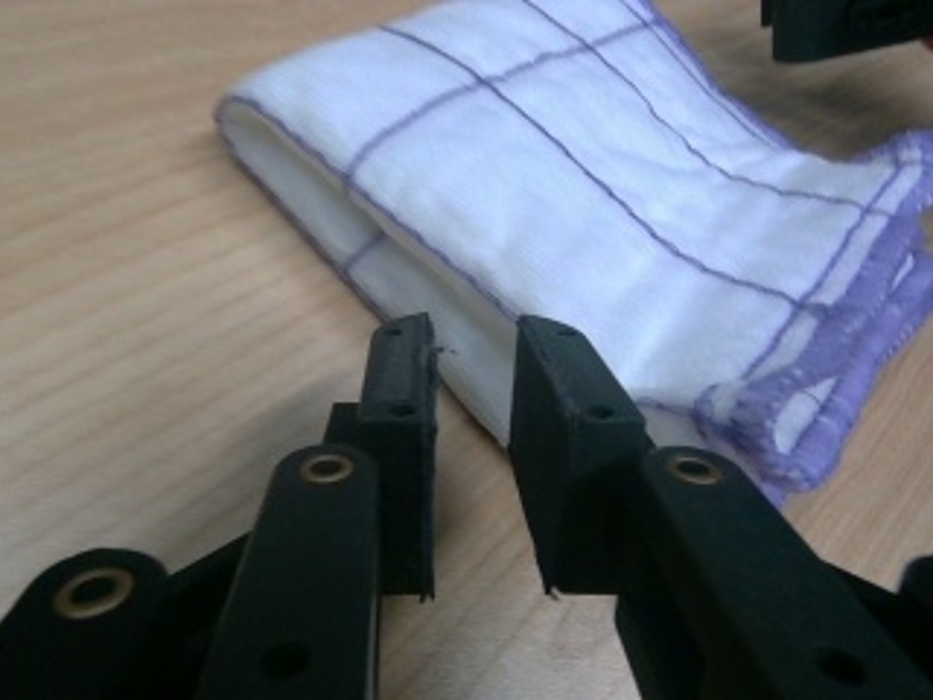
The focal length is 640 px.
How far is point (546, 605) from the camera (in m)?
0.111
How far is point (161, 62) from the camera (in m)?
0.166
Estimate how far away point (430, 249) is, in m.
0.121
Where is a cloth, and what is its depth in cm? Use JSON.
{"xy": [511, 158], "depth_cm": 13.3}
